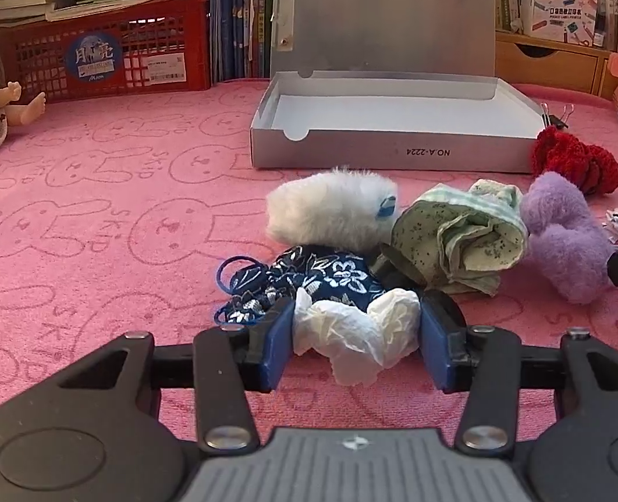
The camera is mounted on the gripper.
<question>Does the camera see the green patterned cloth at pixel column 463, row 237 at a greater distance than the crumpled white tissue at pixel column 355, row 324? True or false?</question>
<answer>true</answer>
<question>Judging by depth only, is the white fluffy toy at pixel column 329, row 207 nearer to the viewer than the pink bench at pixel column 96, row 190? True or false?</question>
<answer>true</answer>
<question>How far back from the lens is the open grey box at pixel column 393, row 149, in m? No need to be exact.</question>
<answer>0.34</answer>
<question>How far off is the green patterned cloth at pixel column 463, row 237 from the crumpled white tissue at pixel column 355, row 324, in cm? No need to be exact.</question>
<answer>9</answer>
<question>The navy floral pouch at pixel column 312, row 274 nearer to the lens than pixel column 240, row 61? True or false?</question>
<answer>true</answer>
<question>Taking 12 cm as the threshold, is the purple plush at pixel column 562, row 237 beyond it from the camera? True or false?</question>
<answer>true</answer>
